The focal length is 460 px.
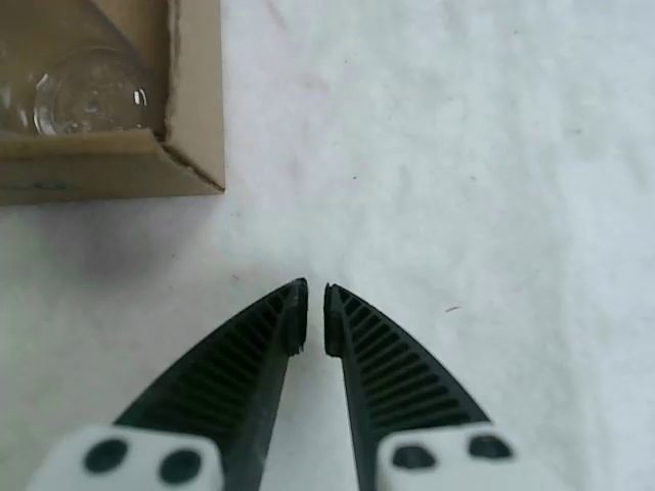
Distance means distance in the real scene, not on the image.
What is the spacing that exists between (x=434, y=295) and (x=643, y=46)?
13.3 centimetres

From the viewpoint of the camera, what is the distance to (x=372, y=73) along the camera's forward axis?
0.189 meters

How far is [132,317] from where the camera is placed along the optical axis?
0.175 m

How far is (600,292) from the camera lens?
0.587 feet

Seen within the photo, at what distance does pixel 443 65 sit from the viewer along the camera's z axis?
0.623 ft

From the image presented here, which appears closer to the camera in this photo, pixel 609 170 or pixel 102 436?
pixel 102 436

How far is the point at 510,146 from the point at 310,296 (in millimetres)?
99

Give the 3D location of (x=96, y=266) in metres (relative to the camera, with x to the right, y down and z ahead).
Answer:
(-0.086, 0.011, 0.177)

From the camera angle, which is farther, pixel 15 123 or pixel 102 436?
pixel 15 123

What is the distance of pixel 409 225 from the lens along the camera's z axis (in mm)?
181

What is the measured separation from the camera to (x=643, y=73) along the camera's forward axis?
186 millimetres

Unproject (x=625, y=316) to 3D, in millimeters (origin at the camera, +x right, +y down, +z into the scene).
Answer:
(116, 30, 178)

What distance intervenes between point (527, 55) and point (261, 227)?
0.423ft

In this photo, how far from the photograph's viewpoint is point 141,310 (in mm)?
175

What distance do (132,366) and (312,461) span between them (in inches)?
2.95

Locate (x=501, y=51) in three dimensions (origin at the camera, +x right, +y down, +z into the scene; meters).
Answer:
(0.074, -0.076, 0.191)

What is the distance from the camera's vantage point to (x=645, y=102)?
18.3 cm

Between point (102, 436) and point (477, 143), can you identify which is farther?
point (477, 143)

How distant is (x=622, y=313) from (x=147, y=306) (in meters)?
0.181

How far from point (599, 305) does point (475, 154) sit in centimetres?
7.4

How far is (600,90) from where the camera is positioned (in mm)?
187
